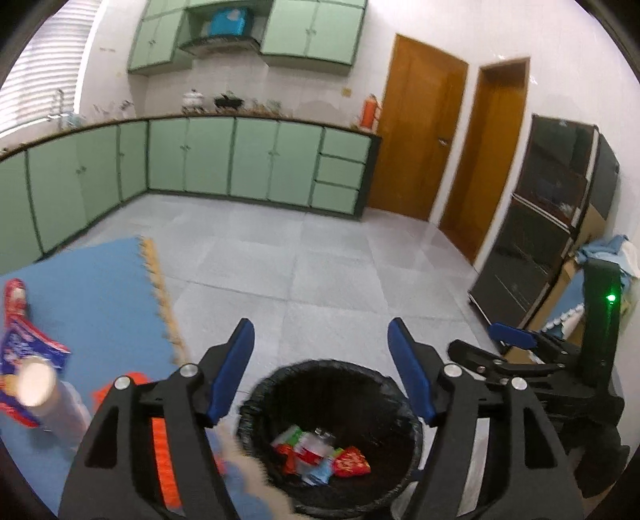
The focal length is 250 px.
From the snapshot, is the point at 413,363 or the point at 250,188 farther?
the point at 250,188

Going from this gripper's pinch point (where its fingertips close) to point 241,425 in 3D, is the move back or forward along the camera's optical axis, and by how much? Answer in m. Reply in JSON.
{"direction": "forward", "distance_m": 0.194}

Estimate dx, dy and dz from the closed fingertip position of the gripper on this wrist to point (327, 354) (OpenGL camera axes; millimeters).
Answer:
(18, -306, -742)

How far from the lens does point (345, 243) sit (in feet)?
5.60

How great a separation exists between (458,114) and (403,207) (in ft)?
4.33

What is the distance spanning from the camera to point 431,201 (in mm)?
2606

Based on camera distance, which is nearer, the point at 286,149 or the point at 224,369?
the point at 224,369

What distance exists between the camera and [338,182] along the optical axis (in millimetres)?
1960

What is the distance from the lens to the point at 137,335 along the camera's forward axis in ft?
0.67

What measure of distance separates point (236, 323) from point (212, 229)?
2.913 feet

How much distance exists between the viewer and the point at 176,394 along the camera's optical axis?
0.200 ft

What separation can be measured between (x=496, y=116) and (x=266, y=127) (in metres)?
2.24

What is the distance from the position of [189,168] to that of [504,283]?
8.224 feet

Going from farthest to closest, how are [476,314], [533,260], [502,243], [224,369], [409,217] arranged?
[409,217] → [476,314] → [502,243] → [533,260] → [224,369]

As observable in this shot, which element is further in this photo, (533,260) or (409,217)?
(409,217)

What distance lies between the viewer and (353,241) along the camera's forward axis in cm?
177.7

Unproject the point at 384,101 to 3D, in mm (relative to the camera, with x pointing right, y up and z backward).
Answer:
(627, 1635, -2059)

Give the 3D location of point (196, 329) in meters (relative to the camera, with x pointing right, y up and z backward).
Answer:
(-0.483, -0.254, -0.829)

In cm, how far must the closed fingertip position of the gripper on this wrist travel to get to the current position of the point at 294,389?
40.4

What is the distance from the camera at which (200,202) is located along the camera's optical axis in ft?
6.34

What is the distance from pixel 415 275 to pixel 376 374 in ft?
3.81

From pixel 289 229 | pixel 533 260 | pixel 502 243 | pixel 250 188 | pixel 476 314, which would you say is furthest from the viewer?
pixel 250 188

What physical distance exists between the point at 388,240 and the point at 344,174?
65.1 cm

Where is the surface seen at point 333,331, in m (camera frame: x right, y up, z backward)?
(0.043, -0.282, -0.981)

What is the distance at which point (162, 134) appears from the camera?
1.67 metres

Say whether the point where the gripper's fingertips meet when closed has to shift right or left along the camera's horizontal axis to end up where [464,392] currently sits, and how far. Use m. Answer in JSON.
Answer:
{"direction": "right", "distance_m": 0.048}

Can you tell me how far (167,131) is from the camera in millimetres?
1654
